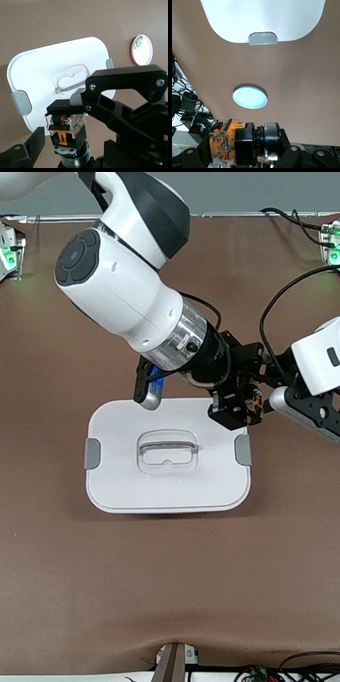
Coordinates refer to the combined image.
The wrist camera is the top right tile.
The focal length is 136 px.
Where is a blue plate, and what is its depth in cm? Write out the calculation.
Location: (249, 97)
Opposite edges: (232, 95), (267, 99)
Span in pixels = √((267 - 232)² + (99 - 95)²) = 35 px
True span ≈ 18.6 cm
Depth = focal length · true span / span in pixels = 136 · 18.6 / 35 = 72.3 cm
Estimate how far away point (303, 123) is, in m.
0.870
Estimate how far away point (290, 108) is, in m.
0.767
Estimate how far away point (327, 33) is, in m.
0.431
